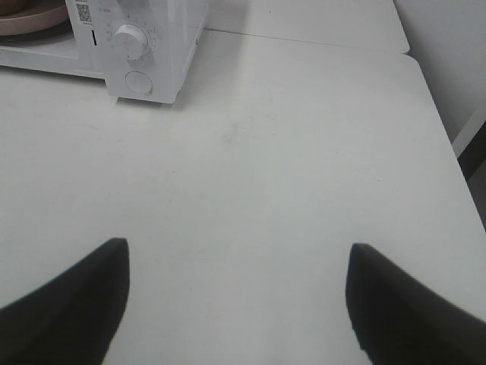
Teleop here, how wide is the round button near (139, 83) so I can set the jaws?
Options: 0.073 metres | 0.033 metres
-> 0.033 metres
Depth reading at the round button near (139, 83)?
Options: 0.497 metres | 2.256 metres | 4.809 metres | 1.058 metres
-> 0.497 metres
